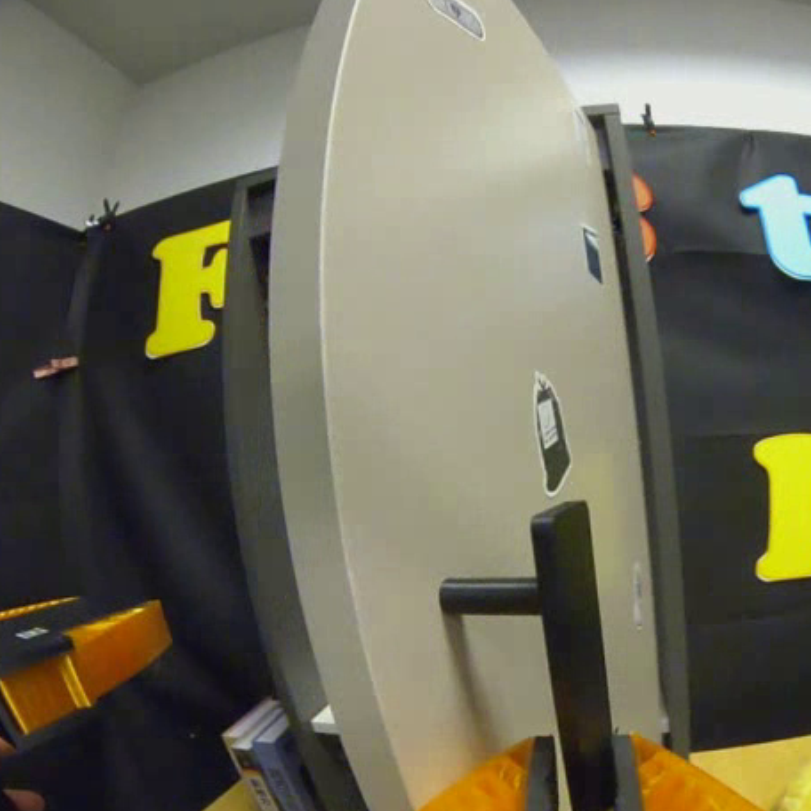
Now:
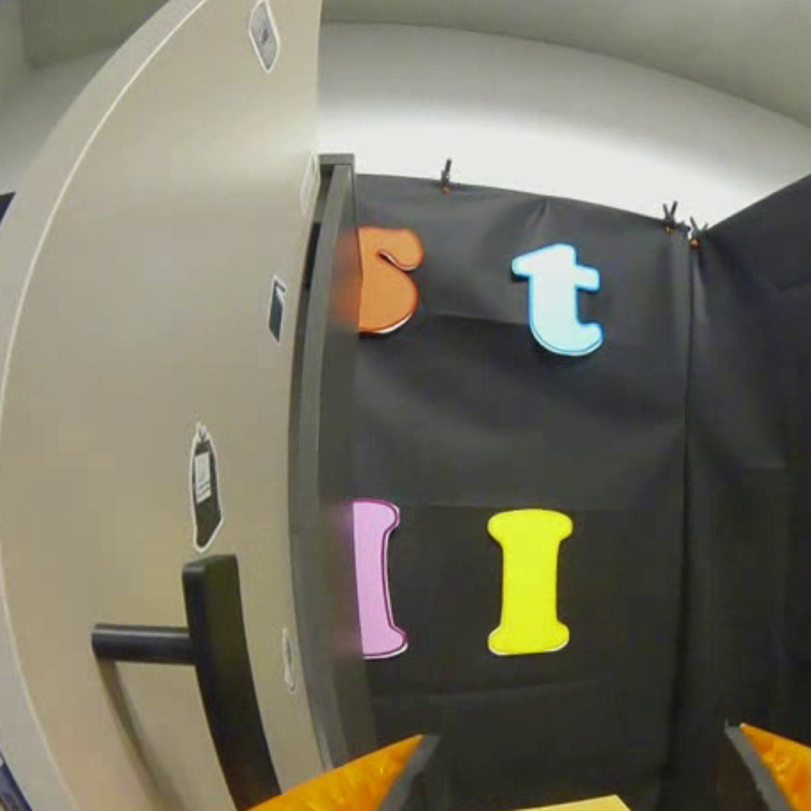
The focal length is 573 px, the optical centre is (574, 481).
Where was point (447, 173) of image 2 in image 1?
[648, 116]
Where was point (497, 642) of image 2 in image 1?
[764, 569]
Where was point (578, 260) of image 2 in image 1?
[800, 189]
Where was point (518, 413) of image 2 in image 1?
[770, 341]
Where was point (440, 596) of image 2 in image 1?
[711, 526]
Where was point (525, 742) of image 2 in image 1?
[787, 669]
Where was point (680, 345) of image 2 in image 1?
out of view
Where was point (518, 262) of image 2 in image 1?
[745, 195]
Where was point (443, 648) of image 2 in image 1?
[713, 577]
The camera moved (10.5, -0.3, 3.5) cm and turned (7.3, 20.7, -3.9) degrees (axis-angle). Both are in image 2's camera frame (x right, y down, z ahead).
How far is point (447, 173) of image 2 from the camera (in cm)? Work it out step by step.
Same point in image 1: (648, 116)
Lens distortion: too large to triangulate
Estimated depth ≈ 103.1 cm
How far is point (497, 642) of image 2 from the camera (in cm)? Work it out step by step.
Same point in image 1: (764, 569)
Lens distortion: too large to triangulate
Estimated depth ≈ 100.4 cm
